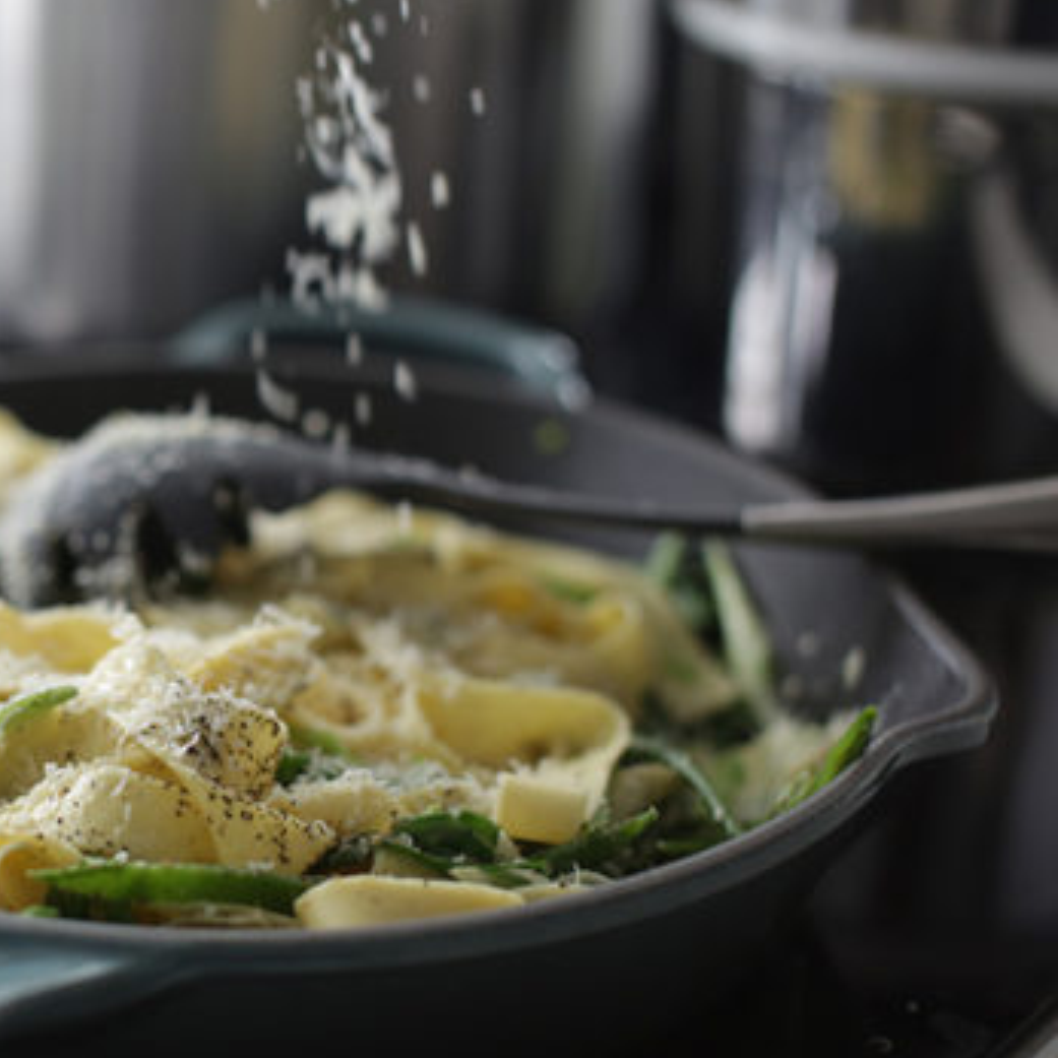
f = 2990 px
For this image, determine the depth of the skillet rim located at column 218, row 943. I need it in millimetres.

Maybe 490 millimetres.

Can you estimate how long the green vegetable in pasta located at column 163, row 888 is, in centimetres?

4.9 centimetres.

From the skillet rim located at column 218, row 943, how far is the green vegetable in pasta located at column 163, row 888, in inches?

About 1.9 inches.

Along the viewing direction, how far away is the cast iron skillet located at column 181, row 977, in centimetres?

It's about 49.1 centimetres away.

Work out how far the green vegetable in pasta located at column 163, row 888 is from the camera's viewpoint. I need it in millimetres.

That's 538 millimetres.

